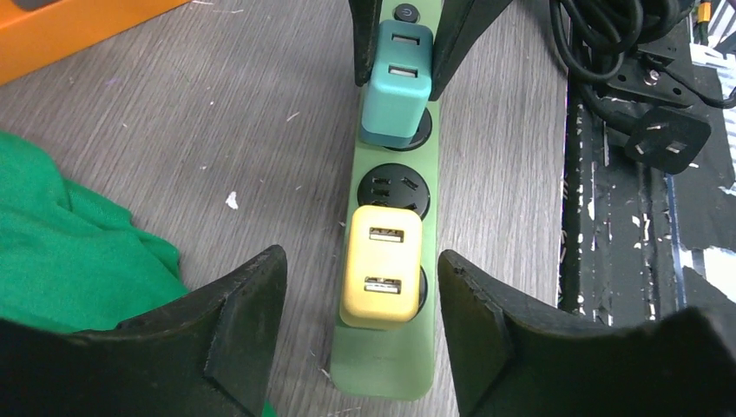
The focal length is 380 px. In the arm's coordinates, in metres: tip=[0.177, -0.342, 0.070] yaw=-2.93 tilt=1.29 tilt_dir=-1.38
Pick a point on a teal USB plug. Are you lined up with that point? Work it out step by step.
Teal USB plug: pixel (399, 84)
Spot straight below the gripper: (361, 255)
Gap right in the picture ~ 0.014 m
Gap up in the picture ~ 0.066 m
Picture right, in the arm's axes = (cos(yaw), sin(yaw)) = (cos(-2.93), sin(-2.93)) = (-0.978, -0.210)
Picture up, in the arm's axes = (-sin(yaw), cos(yaw)) = (0.210, -0.978)
Move = gap right * picture right + gap up * picture up = 0.014 * (-0.978, -0.210) + 0.066 * (0.210, -0.978) = (0.000, -0.067) m
New position = tip + move = (0.177, -0.342) + (0.000, -0.067) = (0.177, -0.409) m
Distance to move = sqrt(0.000**2 + (-0.067)**2) = 0.067 m
Lined up (within 0.02 m)? 0.067 >= 0.02, so no
